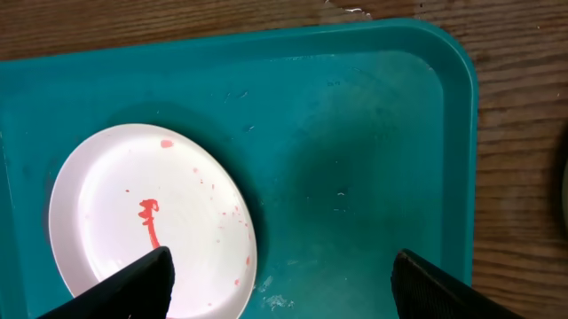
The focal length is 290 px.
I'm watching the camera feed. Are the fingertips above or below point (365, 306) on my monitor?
Above

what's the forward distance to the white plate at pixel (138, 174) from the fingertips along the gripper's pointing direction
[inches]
5.4

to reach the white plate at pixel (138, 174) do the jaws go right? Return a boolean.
False

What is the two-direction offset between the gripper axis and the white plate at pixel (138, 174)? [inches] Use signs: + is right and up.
(-4.7, -1.6)

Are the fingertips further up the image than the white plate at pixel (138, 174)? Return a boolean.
False

